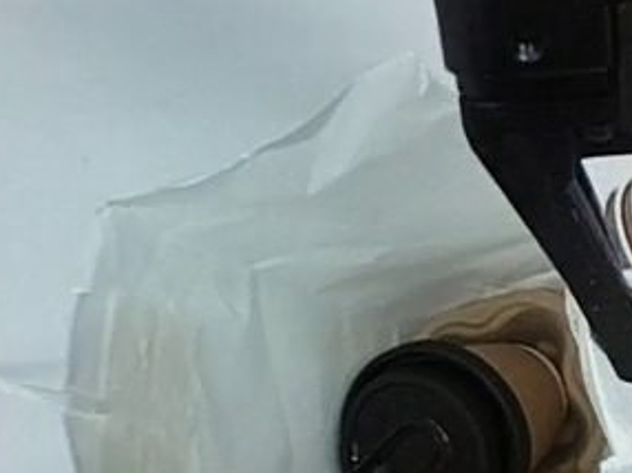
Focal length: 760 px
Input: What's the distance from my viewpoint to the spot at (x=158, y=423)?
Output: Depth: 348 millimeters.
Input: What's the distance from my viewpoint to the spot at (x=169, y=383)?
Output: Depth: 359 millimeters.
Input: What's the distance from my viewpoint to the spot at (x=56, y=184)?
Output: Depth: 371 millimeters.
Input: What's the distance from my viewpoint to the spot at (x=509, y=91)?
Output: Depth: 94 millimeters.
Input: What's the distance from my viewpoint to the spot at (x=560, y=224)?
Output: Depth: 125 millimeters.
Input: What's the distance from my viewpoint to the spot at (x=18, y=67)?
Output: Depth: 386 millimeters.
